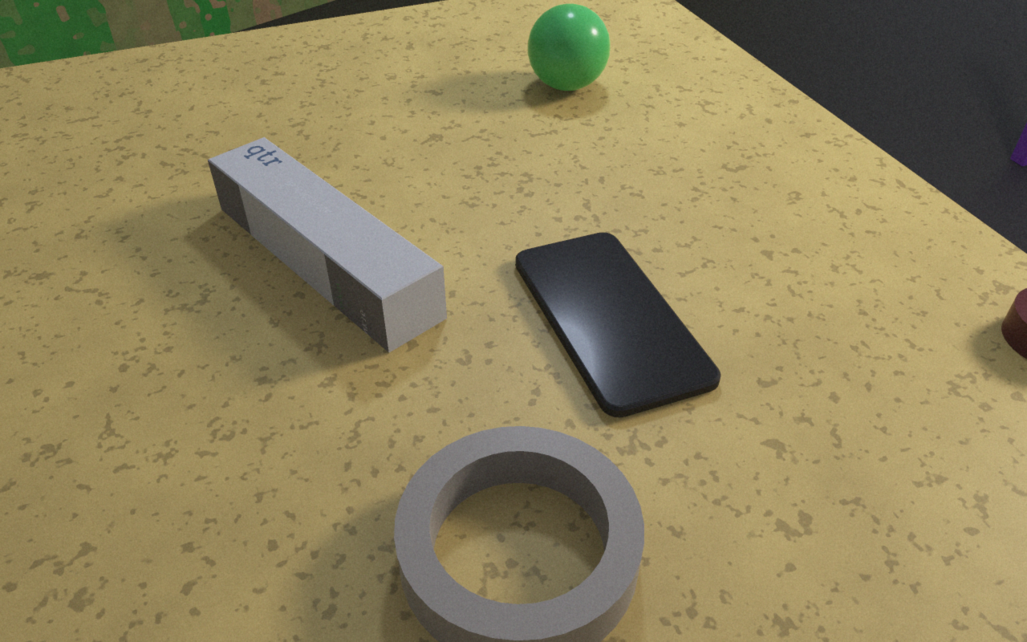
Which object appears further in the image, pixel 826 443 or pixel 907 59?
pixel 907 59

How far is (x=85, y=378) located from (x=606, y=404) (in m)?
0.278

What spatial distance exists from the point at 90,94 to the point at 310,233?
33.9 cm

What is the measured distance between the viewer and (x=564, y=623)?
322mm

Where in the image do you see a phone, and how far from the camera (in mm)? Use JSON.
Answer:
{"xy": [615, 325], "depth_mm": 470}

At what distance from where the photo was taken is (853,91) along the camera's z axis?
8.593 ft

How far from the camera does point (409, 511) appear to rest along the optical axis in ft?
1.181

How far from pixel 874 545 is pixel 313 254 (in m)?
0.326

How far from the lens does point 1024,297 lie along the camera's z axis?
0.472 m

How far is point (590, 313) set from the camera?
0.478m

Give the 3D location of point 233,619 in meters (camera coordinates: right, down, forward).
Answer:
(-0.116, 0.124, 0.349)

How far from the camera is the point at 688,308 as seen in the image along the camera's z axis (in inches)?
19.43

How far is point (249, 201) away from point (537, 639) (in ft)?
1.072

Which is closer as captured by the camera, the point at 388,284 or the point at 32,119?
the point at 388,284

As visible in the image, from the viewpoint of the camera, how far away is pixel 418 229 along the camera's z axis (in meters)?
0.551

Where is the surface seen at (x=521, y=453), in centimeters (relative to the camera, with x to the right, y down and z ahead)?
(0.4, 6.1, 38.5)

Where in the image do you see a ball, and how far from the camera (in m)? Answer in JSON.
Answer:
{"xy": [569, 46], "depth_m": 0.645}

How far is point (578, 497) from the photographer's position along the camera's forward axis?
38.8 cm

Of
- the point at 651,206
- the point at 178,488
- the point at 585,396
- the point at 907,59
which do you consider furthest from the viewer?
the point at 907,59
